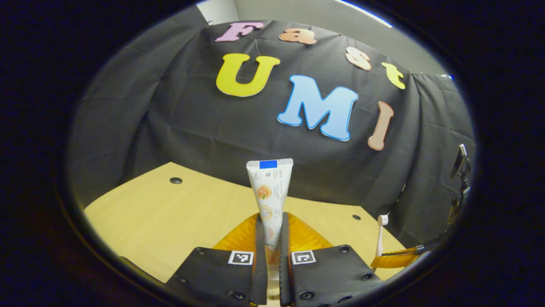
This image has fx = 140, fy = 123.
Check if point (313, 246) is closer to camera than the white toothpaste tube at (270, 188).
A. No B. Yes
B
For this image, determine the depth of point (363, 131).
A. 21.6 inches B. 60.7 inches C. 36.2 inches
A
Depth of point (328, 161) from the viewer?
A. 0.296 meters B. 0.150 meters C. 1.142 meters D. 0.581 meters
D
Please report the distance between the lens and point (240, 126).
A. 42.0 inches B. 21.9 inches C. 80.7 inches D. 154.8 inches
B
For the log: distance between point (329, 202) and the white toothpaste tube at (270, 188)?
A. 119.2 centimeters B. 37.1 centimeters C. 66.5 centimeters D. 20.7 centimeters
C
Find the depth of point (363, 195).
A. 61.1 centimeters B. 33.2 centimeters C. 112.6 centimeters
A
